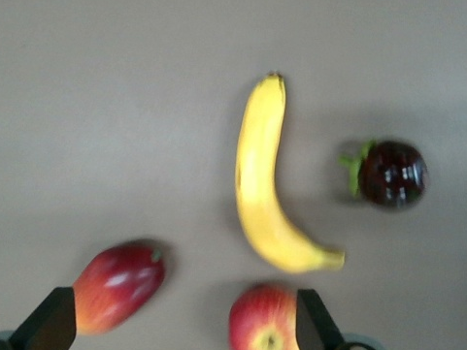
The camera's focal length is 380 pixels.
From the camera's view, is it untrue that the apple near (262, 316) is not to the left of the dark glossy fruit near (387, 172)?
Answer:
yes
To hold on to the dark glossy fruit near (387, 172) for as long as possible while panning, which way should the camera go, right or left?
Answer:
right
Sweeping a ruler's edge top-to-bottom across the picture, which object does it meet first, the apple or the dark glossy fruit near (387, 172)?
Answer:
the dark glossy fruit
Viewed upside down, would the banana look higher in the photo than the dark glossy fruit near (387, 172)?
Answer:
yes
